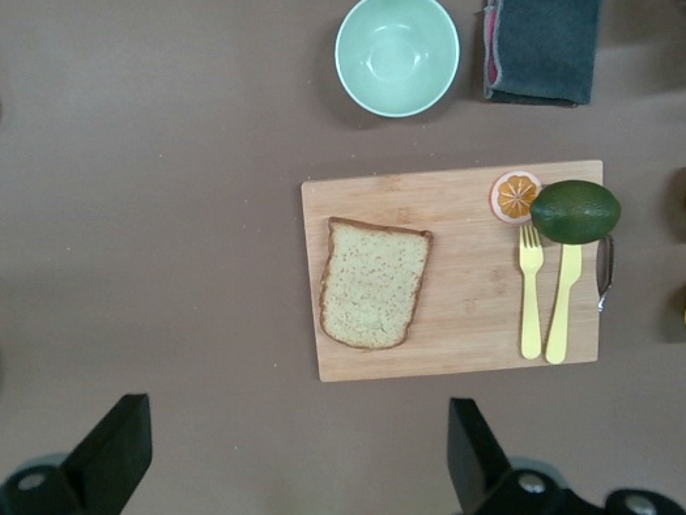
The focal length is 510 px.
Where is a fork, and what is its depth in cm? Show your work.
Location: (531, 242)
Opposite edges: (531, 226), (531, 358)
Apparent span = 358 - 226 = 132 px
Physical span: about 15.8 cm
Depth = focal length * physical span / apparent span = 510 * 15.8 / 132 = 61.0 cm
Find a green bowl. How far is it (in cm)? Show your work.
Location: (396, 47)
Opposite edges: (335, 52), (459, 52)
Apparent span = 459 - 335 = 124 px
Physical span: about 12.1 cm
Depth = focal length * physical span / apparent span = 510 * 12.1 / 124 = 49.8 cm
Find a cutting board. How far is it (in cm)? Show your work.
Location: (467, 324)
Opposite edges: (451, 170), (466, 372)
Apparent span = sqrt((466 - 451)^2 + (372 - 170)^2) = 203 px
Physical span: about 24.0 cm
Depth = focal length * physical span / apparent span = 510 * 24.0 / 203 = 60.3 cm
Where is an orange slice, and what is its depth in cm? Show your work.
Location: (515, 190)
Opposite edges: (504, 220), (523, 171)
Apparent span = sqrt((523 - 504)^2 + (220 - 171)^2) = 53 px
Physical span: about 5.6 cm
Depth = focal length * physical span / apparent span = 510 * 5.6 / 53 = 53.9 cm
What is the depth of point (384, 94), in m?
0.528
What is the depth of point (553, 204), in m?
0.508
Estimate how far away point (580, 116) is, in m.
0.548
